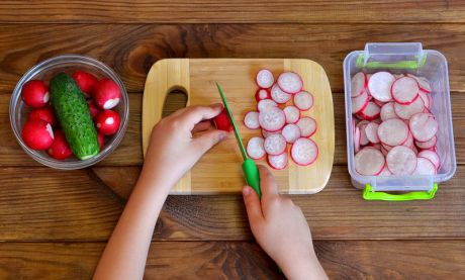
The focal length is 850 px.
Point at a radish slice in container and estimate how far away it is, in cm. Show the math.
Position in the image: (401, 161)
Endpoints: (387, 154), (415, 168)
Apparent size = √((415 − 387)² + (168 − 154)²) = 31 px
Real size ≈ 4.2 cm
Depth = focal length × real size / apparent size = 850 × 4.2 / 31 = 115.2 cm
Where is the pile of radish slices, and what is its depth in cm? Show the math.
Position in the image: (393, 124)
Endpoints: (379, 72), (406, 174)
Apparent size = √((406 − 379)² + (174 − 72)²) = 106 px
Real size ≈ 14.2 cm
Depth = focal length × real size / apparent size = 850 × 14.2 / 106 = 113.9 cm
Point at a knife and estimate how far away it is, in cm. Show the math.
Position in the image: (247, 161)
Endpoints: (216, 82), (260, 197)
Apparent size = √((260 − 216)² + (197 − 82)²) = 123 px
Real size ≈ 16.0 cm
Depth = focal length × real size / apparent size = 850 × 16.0 / 123 = 110.6 cm
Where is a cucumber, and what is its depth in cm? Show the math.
Position in the image: (74, 116)
Endpoints: (58, 74), (89, 157)
Apparent size = √((89 − 58)² + (157 − 74)²) = 89 px
Real size ≈ 11.4 cm
Depth = focal length × real size / apparent size = 850 × 11.4 / 89 = 108.9 cm
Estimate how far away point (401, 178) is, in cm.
110.4
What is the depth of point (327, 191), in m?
1.156
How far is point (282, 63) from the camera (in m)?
1.170
